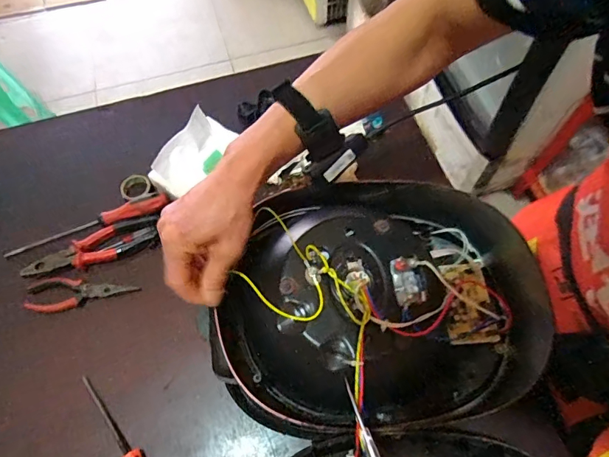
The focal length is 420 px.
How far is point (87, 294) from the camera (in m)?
0.603
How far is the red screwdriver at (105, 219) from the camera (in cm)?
65.1
